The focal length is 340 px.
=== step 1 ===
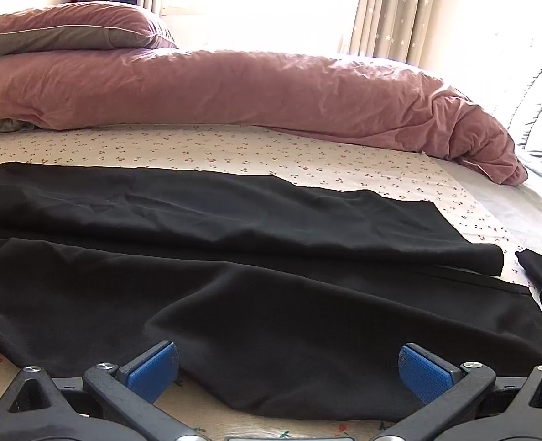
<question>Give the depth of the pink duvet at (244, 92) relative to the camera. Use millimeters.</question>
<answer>684 mm</answer>
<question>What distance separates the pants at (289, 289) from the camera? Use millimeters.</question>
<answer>244 mm</answer>
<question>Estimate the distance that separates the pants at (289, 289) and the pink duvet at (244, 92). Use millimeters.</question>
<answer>549 mm</answer>
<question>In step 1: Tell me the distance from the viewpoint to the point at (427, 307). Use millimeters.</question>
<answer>276 mm</answer>
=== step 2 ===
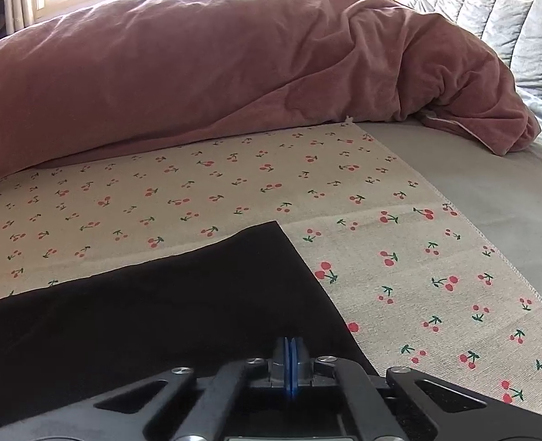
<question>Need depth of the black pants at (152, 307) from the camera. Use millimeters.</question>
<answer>177 mm</answer>
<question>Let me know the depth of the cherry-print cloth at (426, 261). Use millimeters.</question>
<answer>202 mm</answer>
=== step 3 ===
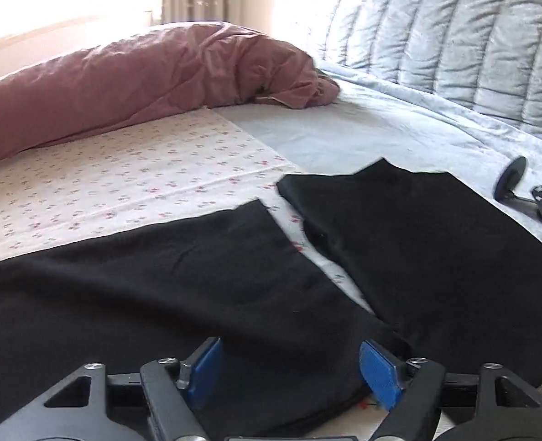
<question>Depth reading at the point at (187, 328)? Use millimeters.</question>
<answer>208 mm</answer>
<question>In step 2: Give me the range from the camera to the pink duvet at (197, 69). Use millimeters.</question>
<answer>345 mm</answer>
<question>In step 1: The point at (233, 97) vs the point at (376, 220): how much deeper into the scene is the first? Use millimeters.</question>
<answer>273 mm</answer>
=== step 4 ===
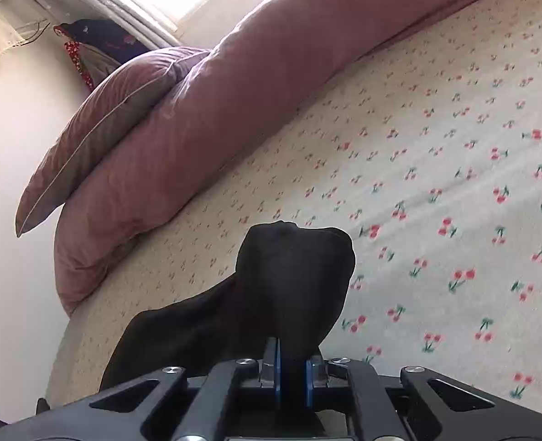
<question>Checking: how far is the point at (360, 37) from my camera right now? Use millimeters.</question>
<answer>469 mm</answer>
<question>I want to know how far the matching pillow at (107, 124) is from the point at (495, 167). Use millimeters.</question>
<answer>693 mm</answer>
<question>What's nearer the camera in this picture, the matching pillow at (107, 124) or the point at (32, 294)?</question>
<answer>the matching pillow at (107, 124)</answer>
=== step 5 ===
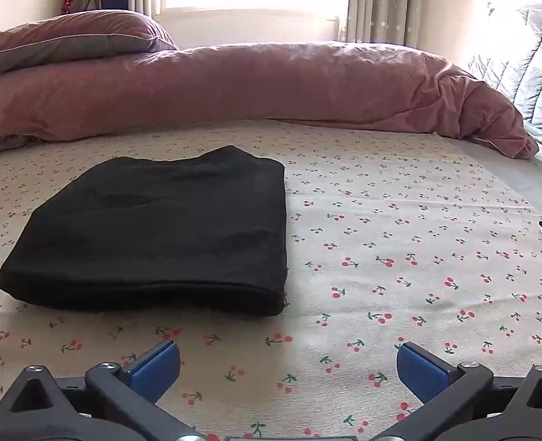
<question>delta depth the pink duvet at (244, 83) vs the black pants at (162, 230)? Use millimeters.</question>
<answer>375 mm</answer>
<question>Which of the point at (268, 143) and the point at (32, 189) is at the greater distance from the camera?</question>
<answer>the point at (268, 143)</answer>
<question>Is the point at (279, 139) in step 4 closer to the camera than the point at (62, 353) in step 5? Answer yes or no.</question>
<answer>no</answer>
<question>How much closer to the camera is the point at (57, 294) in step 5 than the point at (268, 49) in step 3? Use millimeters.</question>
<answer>523 mm</answer>
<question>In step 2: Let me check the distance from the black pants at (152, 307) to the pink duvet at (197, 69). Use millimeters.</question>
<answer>273 mm</answer>
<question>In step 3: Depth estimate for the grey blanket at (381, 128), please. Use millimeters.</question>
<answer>647 mm</answer>
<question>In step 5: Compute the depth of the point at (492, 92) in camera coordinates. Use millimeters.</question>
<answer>727 mm</answer>
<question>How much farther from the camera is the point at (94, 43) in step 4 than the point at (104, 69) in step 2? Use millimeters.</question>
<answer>1651 mm</answer>
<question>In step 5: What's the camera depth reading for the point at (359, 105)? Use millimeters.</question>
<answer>728 mm</answer>
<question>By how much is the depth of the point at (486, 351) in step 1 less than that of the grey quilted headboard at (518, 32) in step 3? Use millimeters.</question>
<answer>321 mm</answer>
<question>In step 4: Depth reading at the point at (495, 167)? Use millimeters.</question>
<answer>207 mm</answer>
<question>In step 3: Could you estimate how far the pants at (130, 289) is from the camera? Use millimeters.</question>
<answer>234 mm</answer>
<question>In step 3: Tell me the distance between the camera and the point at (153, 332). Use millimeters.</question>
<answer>204 mm</answer>
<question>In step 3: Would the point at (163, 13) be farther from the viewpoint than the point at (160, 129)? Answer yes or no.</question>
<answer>yes</answer>
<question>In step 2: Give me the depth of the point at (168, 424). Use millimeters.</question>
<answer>60 mm</answer>
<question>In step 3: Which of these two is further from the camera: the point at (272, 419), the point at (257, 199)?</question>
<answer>the point at (257, 199)</answer>
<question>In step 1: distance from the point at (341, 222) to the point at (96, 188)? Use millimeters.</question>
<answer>315 mm</answer>
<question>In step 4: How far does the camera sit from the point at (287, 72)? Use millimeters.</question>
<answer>501 mm</answer>
